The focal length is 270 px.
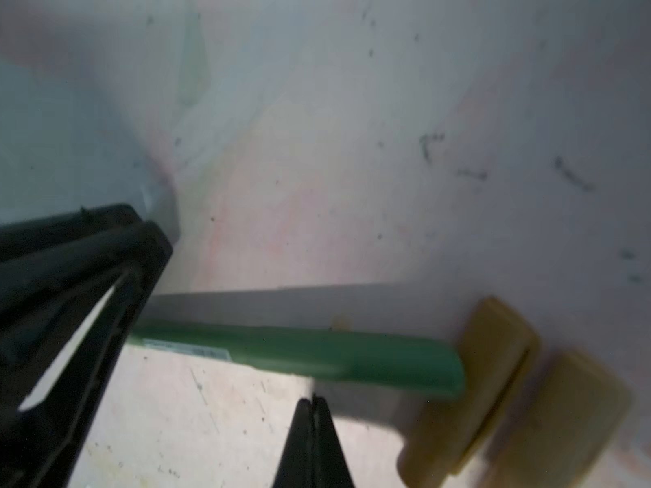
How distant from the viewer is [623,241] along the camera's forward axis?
0.065 metres

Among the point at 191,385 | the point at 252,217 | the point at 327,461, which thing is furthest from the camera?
the point at 191,385

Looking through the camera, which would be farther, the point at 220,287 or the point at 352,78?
the point at 220,287

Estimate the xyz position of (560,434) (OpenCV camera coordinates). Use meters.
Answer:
(0.056, 0.043, 0.067)

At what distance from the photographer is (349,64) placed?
0.074m

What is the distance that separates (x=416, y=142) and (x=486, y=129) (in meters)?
0.015

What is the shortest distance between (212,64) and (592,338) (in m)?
0.124

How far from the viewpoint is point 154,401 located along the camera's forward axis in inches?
4.92

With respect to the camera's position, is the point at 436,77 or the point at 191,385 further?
the point at 191,385

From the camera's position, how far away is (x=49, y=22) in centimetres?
10.0

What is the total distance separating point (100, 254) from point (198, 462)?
108 millimetres

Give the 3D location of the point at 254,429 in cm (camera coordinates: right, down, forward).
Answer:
(-2.9, 7.2, 10.9)

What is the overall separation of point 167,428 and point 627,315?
173 millimetres

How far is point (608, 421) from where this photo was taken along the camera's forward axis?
0.063 m

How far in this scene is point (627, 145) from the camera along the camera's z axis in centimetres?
6.2

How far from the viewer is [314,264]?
0.087m

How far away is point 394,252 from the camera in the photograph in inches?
3.12
